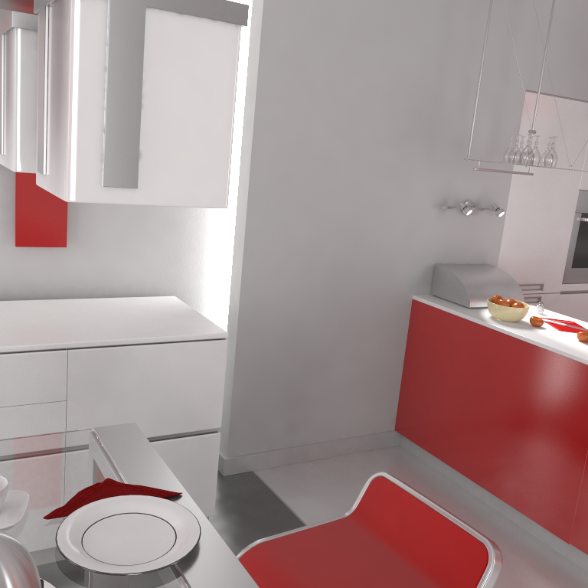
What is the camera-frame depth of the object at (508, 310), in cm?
333.8
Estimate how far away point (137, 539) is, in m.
1.04
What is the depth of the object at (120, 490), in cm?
116.7
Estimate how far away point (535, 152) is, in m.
3.24
